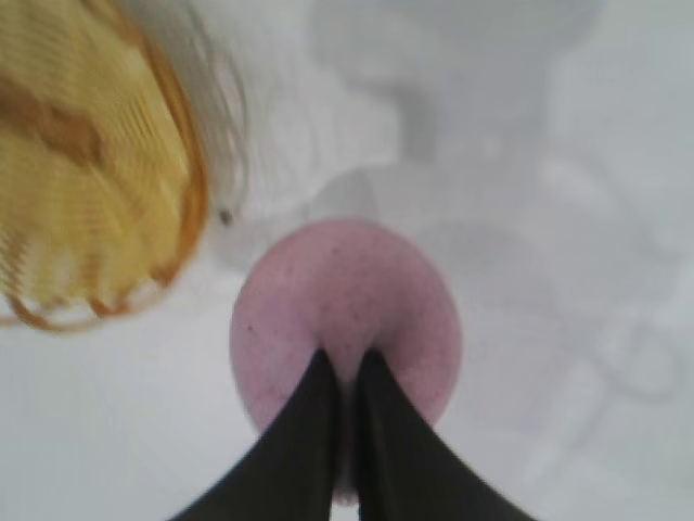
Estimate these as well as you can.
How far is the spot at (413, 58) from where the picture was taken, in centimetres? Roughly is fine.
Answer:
~17 centimetres
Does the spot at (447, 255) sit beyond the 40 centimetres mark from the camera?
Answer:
no
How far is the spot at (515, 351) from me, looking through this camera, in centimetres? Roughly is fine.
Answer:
~20 centimetres
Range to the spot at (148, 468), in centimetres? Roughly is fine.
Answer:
~24 centimetres
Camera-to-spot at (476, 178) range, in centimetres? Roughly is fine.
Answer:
~18 centimetres
